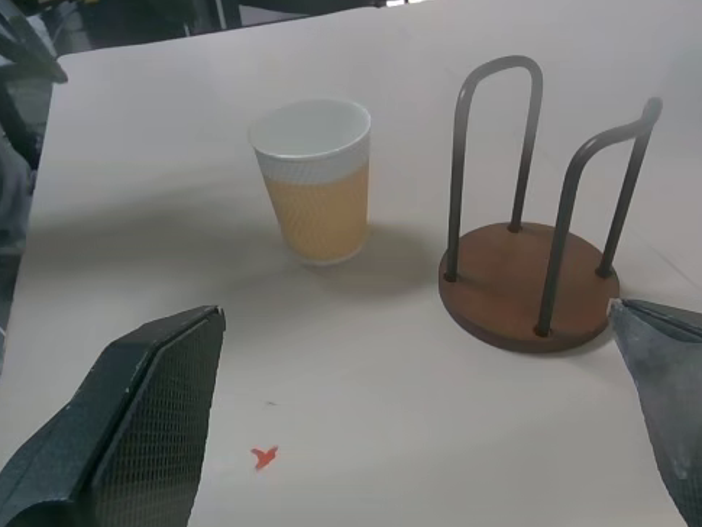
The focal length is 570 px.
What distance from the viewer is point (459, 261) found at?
1.154 feet

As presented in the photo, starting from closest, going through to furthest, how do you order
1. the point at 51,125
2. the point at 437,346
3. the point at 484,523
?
1. the point at 484,523
2. the point at 437,346
3. the point at 51,125

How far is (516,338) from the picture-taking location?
0.990 feet

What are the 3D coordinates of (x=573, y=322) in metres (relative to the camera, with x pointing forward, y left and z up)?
(0.307, -0.122, -0.032)

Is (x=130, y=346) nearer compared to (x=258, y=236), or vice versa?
(x=130, y=346)

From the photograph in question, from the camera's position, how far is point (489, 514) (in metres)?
0.24

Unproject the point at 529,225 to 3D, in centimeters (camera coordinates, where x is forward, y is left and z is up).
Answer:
(37.3, -11.7, 2.5)

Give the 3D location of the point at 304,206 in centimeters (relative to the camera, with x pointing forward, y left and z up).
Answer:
(33.6, 2.7, 3.3)

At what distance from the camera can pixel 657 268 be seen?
346mm

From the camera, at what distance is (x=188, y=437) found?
8.2cm

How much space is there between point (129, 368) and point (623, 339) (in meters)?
0.08

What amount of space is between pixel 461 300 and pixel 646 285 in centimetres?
11.3

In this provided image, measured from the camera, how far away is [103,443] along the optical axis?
0.06 meters

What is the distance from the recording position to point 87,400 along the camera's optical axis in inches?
2.68

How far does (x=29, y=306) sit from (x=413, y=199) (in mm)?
264

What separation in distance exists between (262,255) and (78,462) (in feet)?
1.05

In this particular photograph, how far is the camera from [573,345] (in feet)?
0.99

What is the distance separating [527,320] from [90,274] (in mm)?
279

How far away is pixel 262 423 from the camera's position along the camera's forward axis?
0.28 m

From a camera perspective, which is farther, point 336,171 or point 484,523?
point 336,171

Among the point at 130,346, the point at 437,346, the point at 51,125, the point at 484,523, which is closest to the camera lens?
the point at 130,346

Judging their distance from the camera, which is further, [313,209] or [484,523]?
[313,209]
